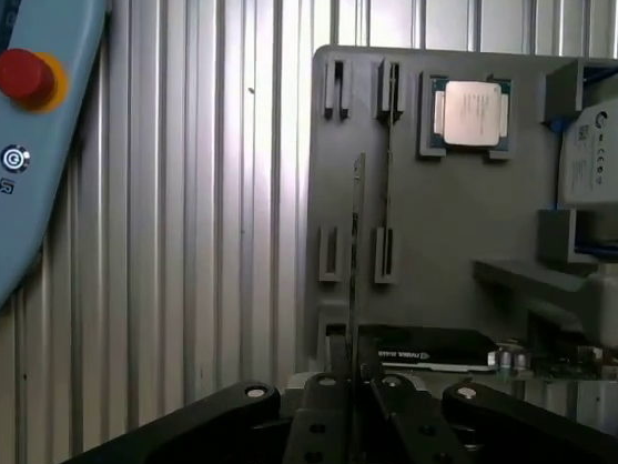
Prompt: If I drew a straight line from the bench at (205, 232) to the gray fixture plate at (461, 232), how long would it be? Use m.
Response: around 0.179 m

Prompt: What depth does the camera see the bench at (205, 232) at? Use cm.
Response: around 31.0 cm

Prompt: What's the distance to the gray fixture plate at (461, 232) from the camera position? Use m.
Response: around 0.303 m

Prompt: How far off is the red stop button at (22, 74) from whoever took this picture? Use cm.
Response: around 24.9 cm

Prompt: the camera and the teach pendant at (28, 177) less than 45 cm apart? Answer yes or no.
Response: yes

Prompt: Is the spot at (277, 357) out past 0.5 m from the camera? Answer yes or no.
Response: no

